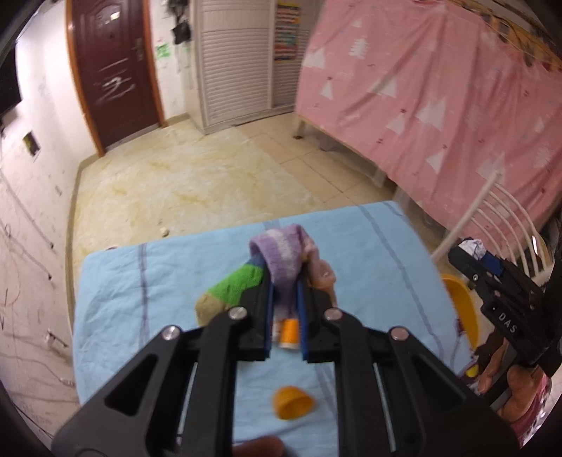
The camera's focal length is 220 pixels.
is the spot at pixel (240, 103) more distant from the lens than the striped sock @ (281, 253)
Yes.
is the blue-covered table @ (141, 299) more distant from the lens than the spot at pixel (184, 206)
No.
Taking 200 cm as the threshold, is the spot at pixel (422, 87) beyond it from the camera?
No.
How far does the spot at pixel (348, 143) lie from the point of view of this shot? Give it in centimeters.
Around 149.3 cm.
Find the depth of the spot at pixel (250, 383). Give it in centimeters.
Around 19.1 cm.
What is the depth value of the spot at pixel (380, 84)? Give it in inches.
Around 43.7 in.
